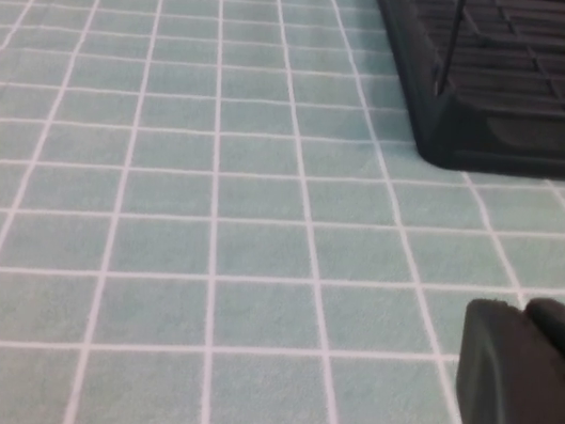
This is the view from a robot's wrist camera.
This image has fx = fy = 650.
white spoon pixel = Not in this picture.
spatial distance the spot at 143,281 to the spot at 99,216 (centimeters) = 5.4
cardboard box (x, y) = Not found.
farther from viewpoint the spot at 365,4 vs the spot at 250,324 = spot at 365,4
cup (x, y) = Not in view.
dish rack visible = Yes.
